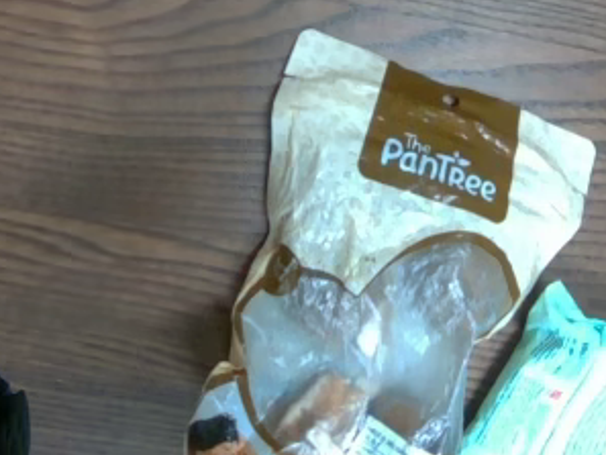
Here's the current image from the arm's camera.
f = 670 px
The point at column 131, row 82 is how far from the camera?
A. 14.8cm B. 30.8cm
B
camera to the point at column 484, row 382 distance pls
A. 70.5cm B. 152.3cm C. 32.6cm D. 329.4cm
C
is the camera less than 20cm away from the point at column 127, row 86
A. Yes B. No
B
What distance separates the point at column 233, row 276 from the camera?
A. 31.8cm B. 21.8cm C. 46.3cm
A
